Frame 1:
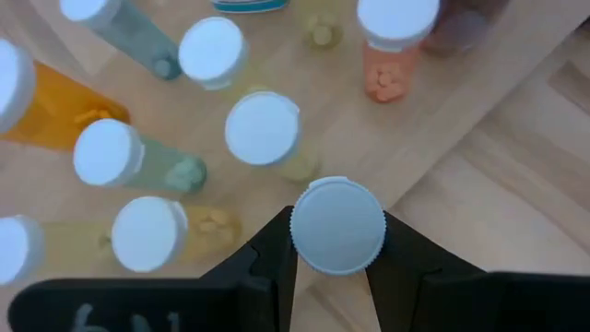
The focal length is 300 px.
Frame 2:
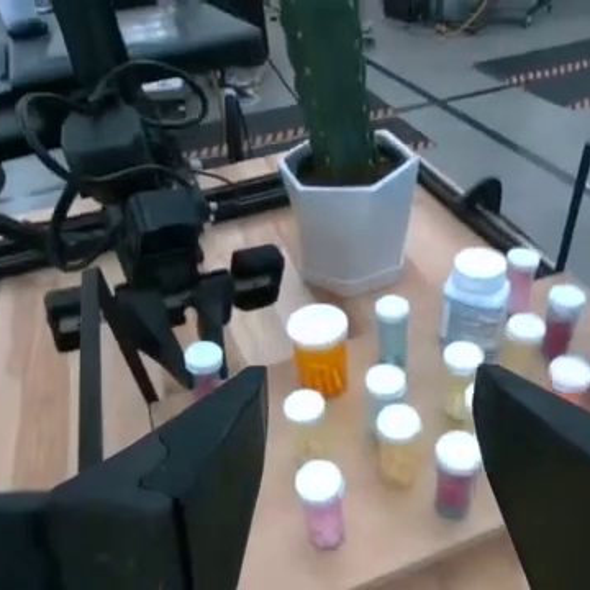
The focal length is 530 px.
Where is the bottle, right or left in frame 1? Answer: left
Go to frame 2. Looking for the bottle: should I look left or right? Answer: right
